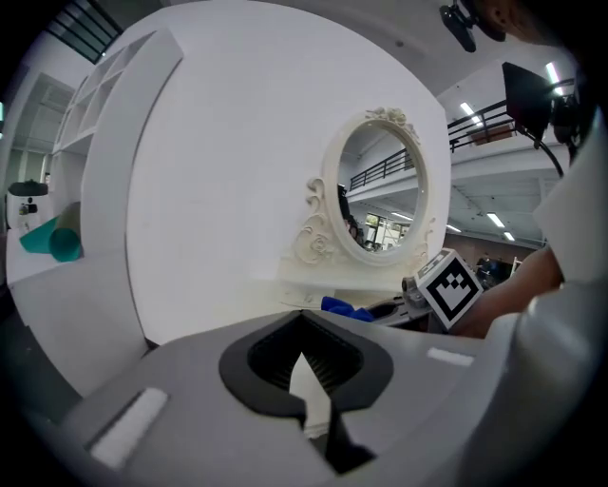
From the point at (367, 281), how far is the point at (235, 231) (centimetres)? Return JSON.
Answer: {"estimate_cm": 53.2}
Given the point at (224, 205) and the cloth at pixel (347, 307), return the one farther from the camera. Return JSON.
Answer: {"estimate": "point at (224, 205)"}
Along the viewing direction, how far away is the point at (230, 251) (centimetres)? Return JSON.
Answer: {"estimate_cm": 52.4}
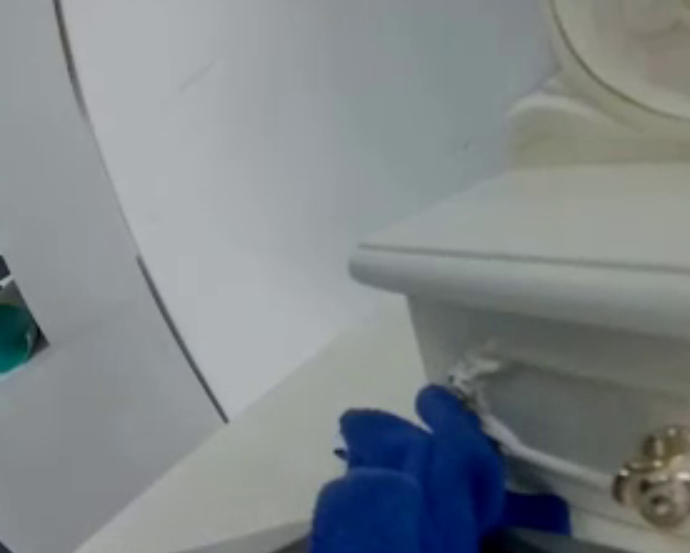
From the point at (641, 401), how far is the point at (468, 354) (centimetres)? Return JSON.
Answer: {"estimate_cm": 4.9}
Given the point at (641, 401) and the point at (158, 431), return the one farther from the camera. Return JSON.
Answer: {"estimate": "point at (158, 431)"}
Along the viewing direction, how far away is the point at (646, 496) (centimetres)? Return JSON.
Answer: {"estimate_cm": 5.6}
